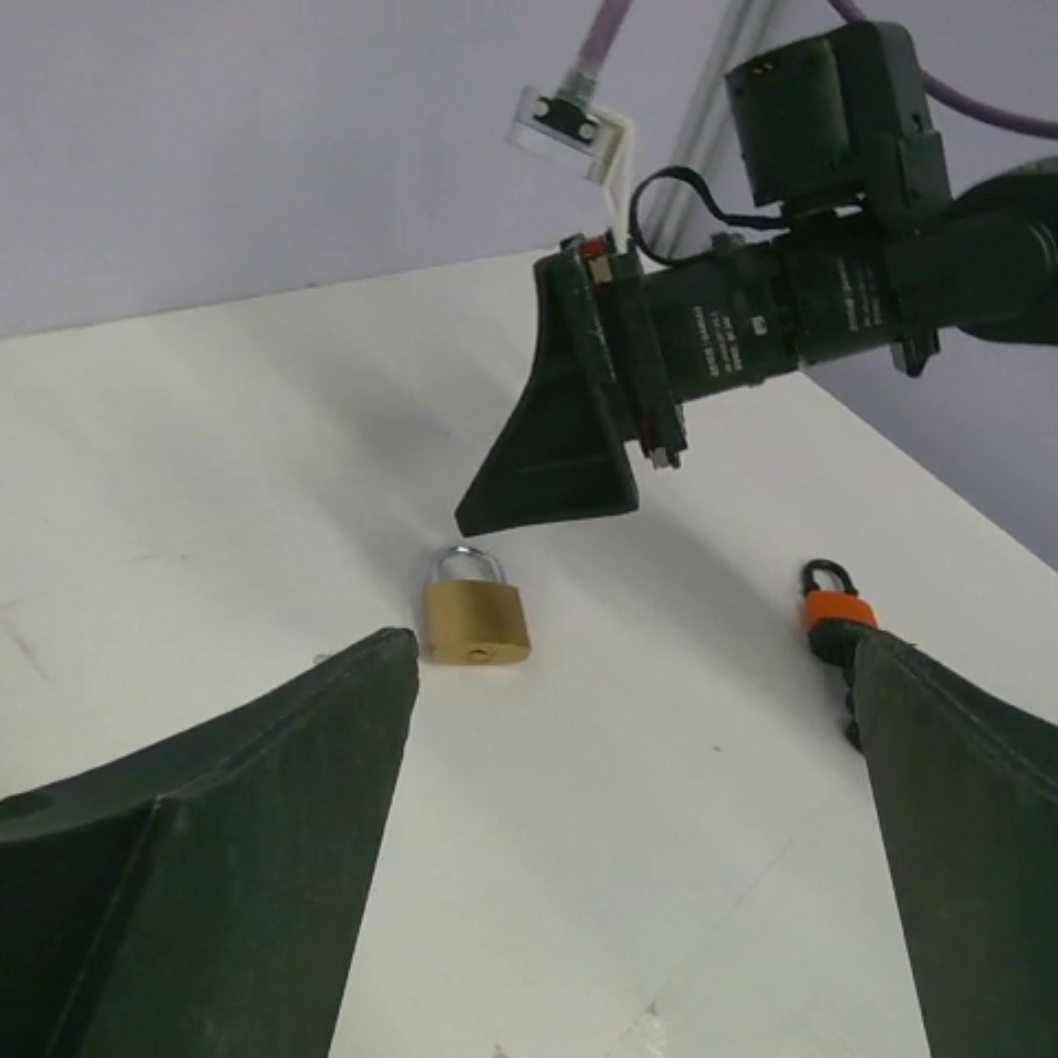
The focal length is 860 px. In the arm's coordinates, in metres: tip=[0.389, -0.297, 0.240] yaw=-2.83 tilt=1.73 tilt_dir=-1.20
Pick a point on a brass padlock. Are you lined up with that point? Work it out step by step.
Brass padlock: pixel (474, 616)
Spot straight below the gripper: below the image
Gap right in the image ~ -0.009 m
Gap up in the image ~ 0.187 m
Image right, in the arm's axes = (cos(yaw), sin(yaw)) = (cos(-2.83), sin(-2.83)) = (-0.952, -0.307)
Image up, in the arm's axes = (-sin(yaw), cos(yaw)) = (0.307, -0.952)
Move = gap right * image right + gap up * image up = -0.009 * (-0.952, -0.307) + 0.187 * (0.307, -0.952) = (0.066, -0.175) m
Goal = tip + move = (0.389, -0.297) + (0.066, -0.175) = (0.455, -0.472) m
Length of the move = sqrt(0.066**2 + (-0.175)**2) = 0.187 m
Lined up (within 0.02 m)? 0.187 >= 0.02, so no
